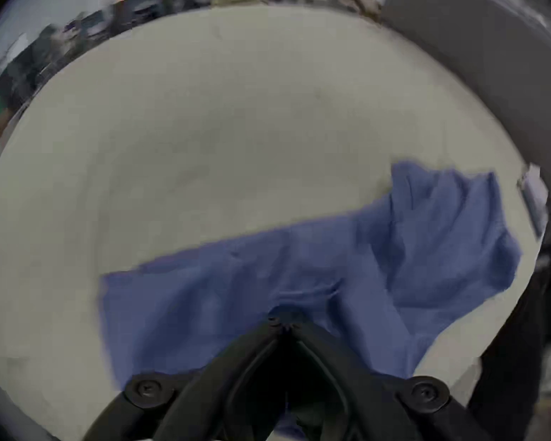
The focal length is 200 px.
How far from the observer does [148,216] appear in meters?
0.163

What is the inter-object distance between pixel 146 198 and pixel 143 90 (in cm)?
21.9

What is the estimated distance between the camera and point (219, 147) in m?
0.193

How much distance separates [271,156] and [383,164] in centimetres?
12.4

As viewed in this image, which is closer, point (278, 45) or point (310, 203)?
point (310, 203)

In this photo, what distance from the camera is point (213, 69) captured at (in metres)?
0.255

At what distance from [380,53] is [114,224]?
0.620m

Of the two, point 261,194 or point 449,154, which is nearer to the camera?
point 261,194

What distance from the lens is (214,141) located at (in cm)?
19.6

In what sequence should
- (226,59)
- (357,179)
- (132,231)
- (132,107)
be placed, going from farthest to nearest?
(226,59), (132,107), (357,179), (132,231)

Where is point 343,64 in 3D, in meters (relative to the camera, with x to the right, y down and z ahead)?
(0.120, -0.290, 0.285)

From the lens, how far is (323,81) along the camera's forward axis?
0.252 meters

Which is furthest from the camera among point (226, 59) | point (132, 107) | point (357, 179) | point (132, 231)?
point (226, 59)

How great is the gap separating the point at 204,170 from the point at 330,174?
0.400 feet

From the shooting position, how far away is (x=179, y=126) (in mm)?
204

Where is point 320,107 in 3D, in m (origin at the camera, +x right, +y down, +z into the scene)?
(0.054, -0.143, 0.225)

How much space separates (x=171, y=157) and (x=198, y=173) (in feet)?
0.137

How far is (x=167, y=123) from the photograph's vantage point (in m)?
0.206

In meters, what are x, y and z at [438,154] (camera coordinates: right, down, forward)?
(0.228, -0.095, 0.212)

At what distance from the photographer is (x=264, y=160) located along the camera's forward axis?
188mm

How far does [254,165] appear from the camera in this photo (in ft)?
0.609

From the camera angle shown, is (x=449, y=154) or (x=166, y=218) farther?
(x=449, y=154)

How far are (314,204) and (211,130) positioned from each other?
138 mm
